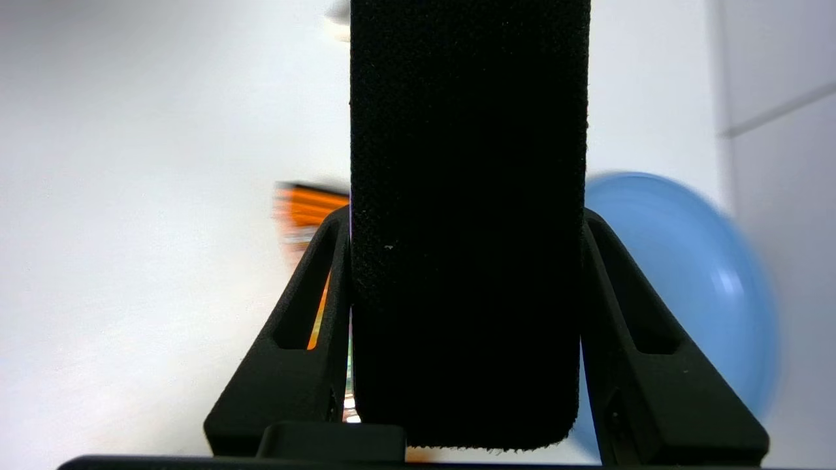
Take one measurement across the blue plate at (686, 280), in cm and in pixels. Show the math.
True size ≈ 17.7 cm
Edge pixels: (626, 173), (775, 360)
Size in the image = √((775 − 626)² + (360 − 173)²) = 239 px
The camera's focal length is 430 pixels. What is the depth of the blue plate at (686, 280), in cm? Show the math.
Distance = focal length × true size / size in the image = 430 × 17.7 / 239 = 31.8 cm
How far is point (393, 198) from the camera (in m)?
0.091
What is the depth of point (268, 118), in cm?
27.1
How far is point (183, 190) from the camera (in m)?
0.248
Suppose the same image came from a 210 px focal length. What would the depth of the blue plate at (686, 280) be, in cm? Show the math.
Distance = focal length × true size / size in the image = 210 × 17.7 / 239 = 15.6 cm
